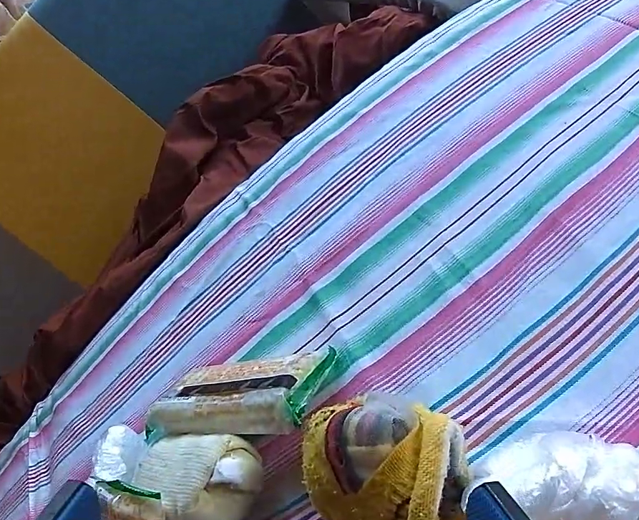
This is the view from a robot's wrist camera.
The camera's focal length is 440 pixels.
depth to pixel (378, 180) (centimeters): 29
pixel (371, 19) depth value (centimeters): 48
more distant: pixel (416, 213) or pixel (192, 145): pixel (192, 145)
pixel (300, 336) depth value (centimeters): 25
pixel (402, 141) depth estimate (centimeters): 30
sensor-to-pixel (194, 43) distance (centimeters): 74
